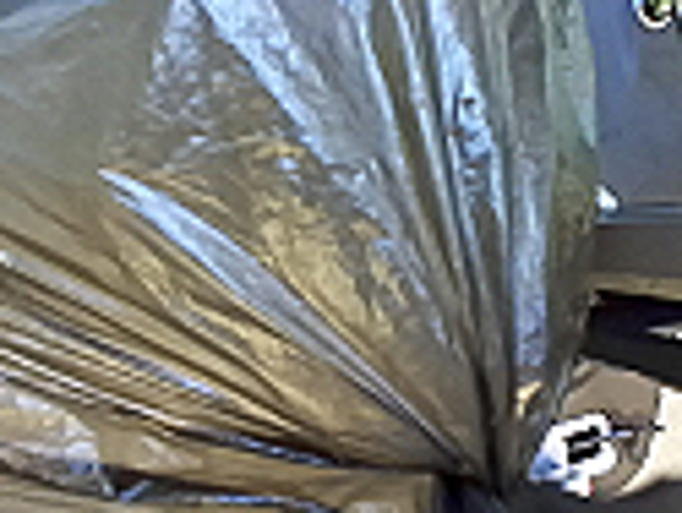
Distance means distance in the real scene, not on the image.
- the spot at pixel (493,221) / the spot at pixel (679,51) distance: 56.4 cm
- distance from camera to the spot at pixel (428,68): 13.1 cm
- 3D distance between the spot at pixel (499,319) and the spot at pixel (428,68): 7.0 cm
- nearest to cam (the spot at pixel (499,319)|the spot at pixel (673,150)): the spot at pixel (499,319)
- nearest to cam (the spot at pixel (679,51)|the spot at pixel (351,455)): the spot at pixel (351,455)
